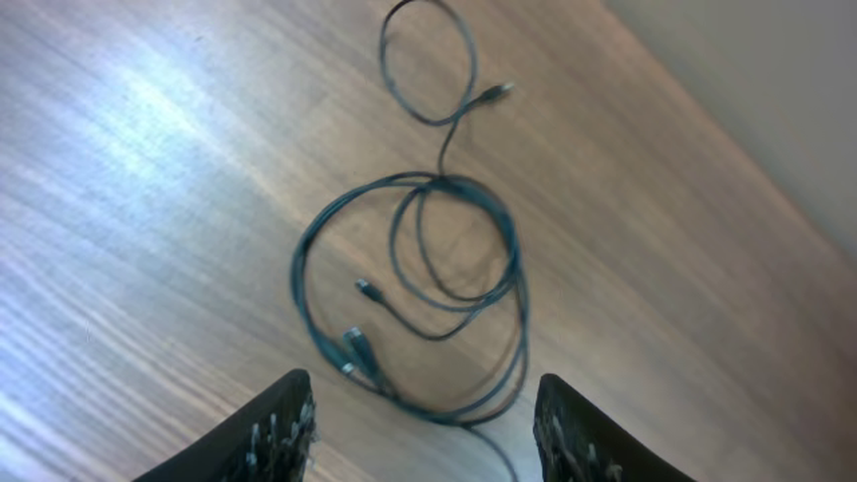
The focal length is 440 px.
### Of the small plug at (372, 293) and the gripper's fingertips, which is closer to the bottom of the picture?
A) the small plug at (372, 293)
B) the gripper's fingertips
B) the gripper's fingertips

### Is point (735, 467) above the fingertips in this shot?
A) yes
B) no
B) no

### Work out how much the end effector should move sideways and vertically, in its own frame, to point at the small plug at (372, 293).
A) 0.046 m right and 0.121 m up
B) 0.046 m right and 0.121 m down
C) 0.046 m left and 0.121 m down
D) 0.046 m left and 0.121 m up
C) 0.046 m left and 0.121 m down

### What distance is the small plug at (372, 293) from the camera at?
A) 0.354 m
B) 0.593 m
A) 0.354 m

